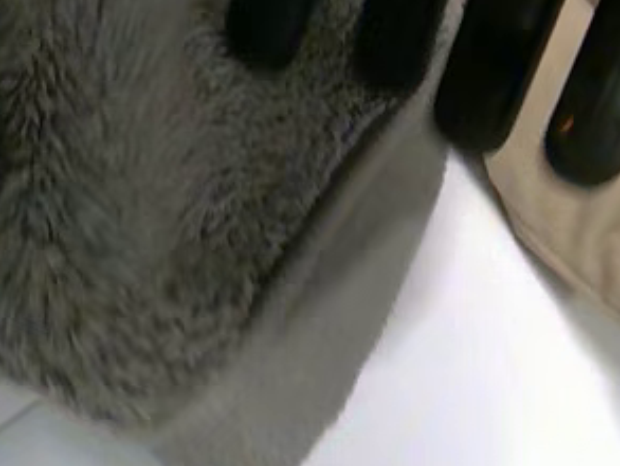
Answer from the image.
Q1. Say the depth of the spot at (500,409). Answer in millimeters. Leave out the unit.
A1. 194

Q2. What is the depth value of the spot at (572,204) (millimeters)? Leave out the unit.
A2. 214

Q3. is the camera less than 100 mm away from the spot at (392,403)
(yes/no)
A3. No

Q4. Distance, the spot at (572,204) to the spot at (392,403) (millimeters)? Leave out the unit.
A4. 79

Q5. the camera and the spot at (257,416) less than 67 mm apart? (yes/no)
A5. No

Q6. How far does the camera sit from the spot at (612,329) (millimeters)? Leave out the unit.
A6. 234

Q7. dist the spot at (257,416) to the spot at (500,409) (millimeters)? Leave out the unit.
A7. 71

